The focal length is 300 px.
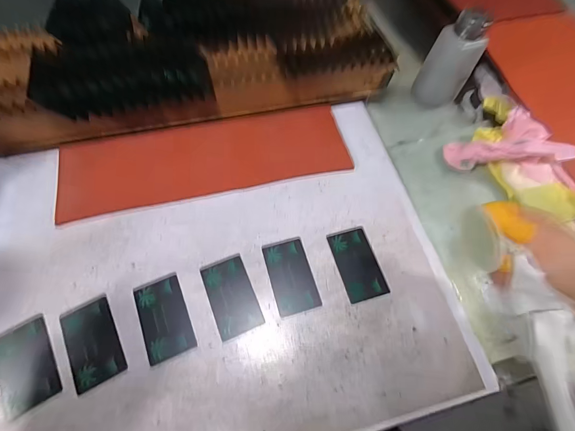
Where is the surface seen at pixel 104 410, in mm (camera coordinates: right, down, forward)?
(-174, 187, 285)

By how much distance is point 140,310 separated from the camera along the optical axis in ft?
1.07

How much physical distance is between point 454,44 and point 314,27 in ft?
0.68

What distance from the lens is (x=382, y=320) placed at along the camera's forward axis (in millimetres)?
328

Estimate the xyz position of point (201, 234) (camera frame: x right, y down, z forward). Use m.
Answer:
(-0.106, 0.024, 0.369)

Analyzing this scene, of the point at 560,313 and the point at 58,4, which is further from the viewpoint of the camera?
the point at 58,4

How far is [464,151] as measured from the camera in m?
0.43

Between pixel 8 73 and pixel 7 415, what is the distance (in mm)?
421

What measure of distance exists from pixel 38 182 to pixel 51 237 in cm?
8.3

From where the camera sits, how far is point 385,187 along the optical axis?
15.81 inches

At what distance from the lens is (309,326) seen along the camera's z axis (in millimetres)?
323

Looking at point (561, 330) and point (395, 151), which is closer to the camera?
point (561, 330)

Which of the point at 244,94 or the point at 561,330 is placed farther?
the point at 244,94

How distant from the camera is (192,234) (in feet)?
1.21

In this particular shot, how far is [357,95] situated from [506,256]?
1.027ft

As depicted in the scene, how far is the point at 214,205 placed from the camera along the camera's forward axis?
1.278 feet

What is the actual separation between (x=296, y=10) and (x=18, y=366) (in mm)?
568

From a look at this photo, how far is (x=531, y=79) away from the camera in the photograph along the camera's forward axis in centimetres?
60.3

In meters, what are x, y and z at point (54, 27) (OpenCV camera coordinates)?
(-0.291, -0.236, 0.373)

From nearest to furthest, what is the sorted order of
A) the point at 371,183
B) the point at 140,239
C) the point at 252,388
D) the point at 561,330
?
1. the point at 561,330
2. the point at 252,388
3. the point at 140,239
4. the point at 371,183

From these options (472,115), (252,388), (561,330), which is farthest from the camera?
(472,115)

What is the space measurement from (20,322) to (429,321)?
0.44 metres

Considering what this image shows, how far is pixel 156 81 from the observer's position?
1.127 feet
